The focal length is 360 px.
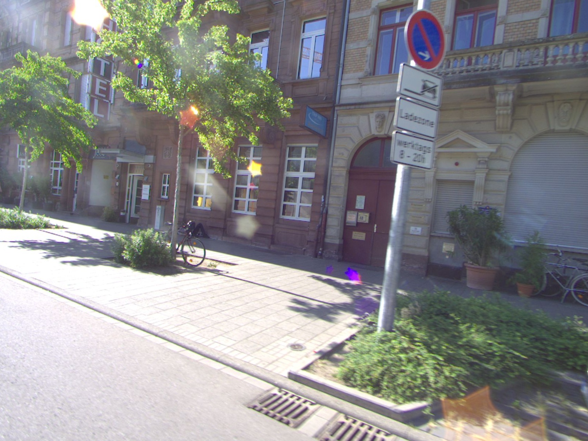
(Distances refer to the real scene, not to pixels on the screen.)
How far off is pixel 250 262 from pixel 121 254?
321 cm

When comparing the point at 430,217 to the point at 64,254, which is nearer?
the point at 64,254

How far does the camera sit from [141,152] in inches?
680

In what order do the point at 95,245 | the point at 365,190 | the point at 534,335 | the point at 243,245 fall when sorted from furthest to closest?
the point at 243,245 → the point at 365,190 → the point at 95,245 → the point at 534,335

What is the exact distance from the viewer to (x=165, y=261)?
8.27 metres

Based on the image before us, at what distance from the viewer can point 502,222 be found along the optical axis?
30.6 ft

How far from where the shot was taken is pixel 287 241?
1290cm

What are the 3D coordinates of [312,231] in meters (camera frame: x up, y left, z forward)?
(-0.36, -0.64, 12.28)

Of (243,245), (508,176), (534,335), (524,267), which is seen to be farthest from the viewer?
(243,245)

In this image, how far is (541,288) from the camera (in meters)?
8.34

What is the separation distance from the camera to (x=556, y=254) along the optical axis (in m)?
8.99

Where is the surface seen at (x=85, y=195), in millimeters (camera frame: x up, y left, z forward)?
(1314, 11391, 19690)

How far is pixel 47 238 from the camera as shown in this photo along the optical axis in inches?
422

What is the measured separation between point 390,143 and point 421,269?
24.5 ft

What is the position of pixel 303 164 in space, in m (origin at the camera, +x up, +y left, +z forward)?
(1.91, -0.32, 12.99)

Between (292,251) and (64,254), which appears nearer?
(64,254)

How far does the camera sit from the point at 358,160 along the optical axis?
42.4ft

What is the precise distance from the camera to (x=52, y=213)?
20016mm

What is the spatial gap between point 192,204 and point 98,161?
763 centimetres

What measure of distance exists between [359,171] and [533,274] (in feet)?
18.0

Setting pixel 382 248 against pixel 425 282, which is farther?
pixel 382 248

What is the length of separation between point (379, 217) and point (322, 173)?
234cm

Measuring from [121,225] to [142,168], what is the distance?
9.36 ft
